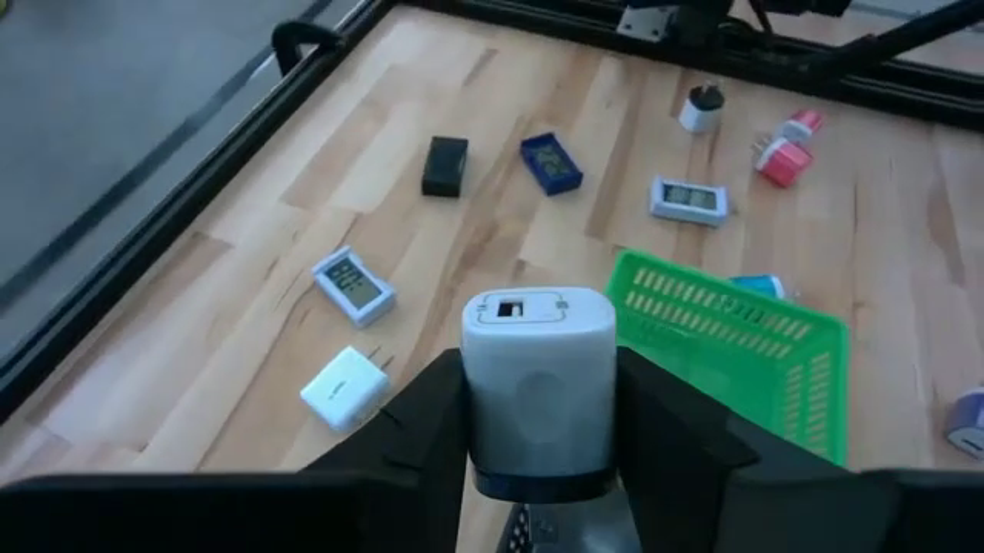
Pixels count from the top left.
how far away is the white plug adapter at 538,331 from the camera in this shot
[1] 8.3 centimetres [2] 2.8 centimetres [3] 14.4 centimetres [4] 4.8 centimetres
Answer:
[1]
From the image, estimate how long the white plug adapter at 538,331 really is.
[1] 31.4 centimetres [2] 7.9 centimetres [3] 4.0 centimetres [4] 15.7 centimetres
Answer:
[3]
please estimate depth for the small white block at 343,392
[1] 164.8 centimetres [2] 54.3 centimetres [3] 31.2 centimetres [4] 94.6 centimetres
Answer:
[3]
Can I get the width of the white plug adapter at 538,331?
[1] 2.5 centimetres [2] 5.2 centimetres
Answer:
[1]
